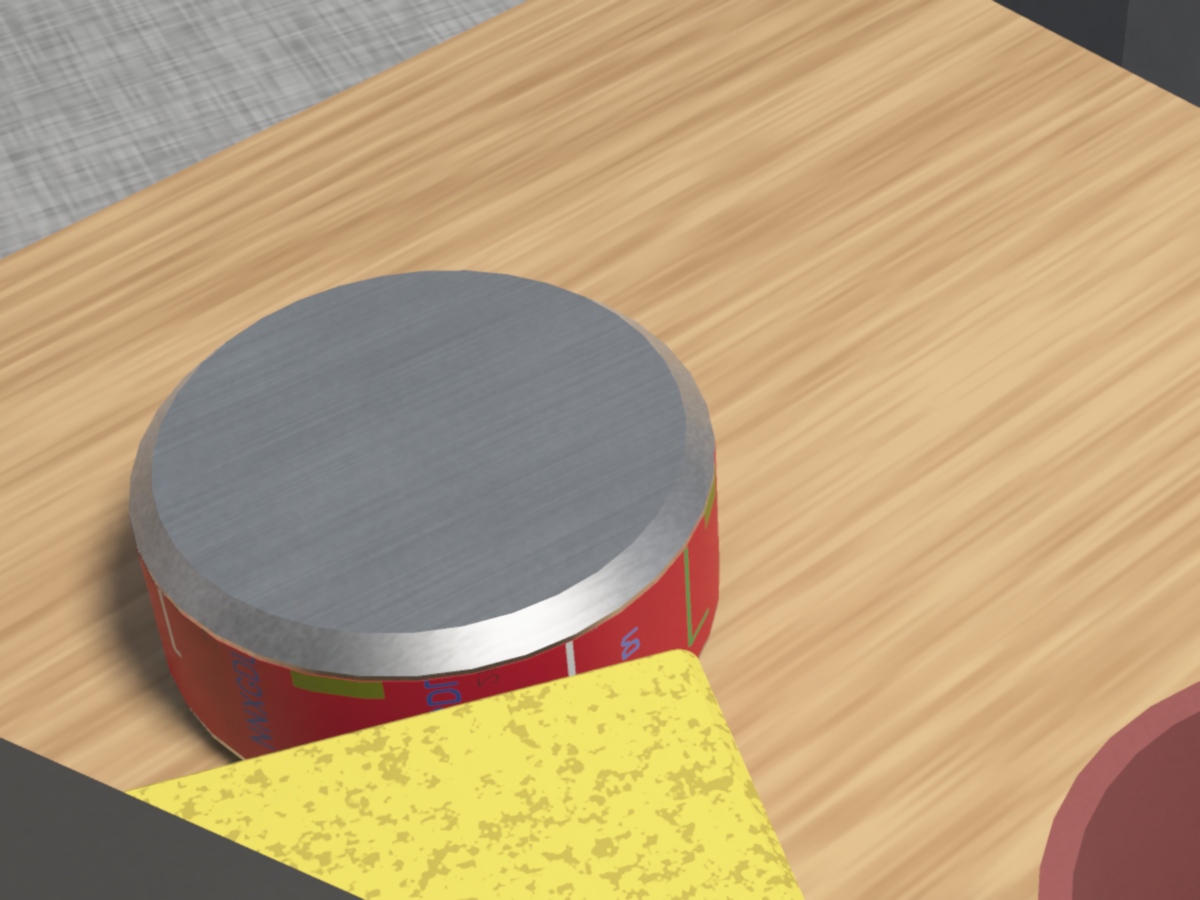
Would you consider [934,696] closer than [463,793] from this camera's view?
No

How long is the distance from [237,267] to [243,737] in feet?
0.400

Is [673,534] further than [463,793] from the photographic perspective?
Yes

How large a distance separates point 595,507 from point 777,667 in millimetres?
43

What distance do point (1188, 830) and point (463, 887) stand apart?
0.295ft

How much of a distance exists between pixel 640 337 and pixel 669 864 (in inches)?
3.80

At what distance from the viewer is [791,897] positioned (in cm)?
28.0

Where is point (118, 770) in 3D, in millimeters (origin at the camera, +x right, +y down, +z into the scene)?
(-70, 46, 344)

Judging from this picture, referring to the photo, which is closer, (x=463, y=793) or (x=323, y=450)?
(x=463, y=793)

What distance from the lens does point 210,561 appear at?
1.064ft

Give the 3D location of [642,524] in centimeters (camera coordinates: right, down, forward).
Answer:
(0.6, 1.0, 32.5)

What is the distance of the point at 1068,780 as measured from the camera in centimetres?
33.2

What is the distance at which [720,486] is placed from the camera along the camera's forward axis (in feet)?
1.247

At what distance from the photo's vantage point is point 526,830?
0.949 ft

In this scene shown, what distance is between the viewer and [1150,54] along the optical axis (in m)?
1.295

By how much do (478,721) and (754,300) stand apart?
0.134 metres

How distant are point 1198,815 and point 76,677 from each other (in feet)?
0.605

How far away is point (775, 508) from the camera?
0.376 m

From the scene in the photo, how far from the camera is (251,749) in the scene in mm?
334

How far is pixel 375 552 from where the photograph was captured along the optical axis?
324mm

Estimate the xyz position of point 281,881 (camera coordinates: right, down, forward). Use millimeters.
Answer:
(-24, 32, 178)
